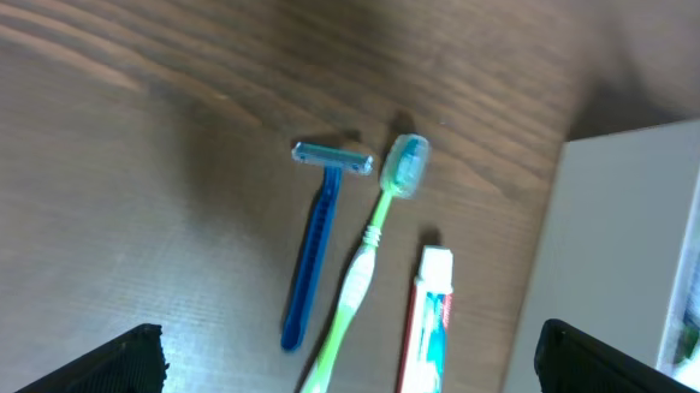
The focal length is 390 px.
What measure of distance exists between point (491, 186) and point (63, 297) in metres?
0.249

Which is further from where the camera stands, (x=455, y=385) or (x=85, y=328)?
(x=455, y=385)

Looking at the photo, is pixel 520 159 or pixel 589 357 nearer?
pixel 589 357

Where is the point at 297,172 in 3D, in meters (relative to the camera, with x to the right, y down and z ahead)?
(-0.030, -0.013, 0.220)

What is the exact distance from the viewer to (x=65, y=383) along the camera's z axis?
0.212 feet

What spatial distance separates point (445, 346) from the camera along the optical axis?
0.746 feet

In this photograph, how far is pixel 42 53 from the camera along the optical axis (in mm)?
184

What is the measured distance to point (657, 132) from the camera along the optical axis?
210 mm

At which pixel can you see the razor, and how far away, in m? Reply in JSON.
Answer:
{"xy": [314, 248], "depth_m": 0.219}

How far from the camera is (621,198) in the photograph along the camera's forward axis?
8.57 inches

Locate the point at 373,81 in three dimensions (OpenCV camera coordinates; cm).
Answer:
(1.4, -6.8, 23.2)

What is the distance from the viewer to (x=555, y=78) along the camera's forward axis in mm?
270

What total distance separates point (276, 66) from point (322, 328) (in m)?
0.150

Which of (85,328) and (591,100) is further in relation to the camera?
(591,100)

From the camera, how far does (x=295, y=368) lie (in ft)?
0.718

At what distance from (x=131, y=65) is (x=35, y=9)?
0.157 feet

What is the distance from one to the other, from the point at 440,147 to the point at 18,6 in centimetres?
23.0

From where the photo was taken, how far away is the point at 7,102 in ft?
0.591
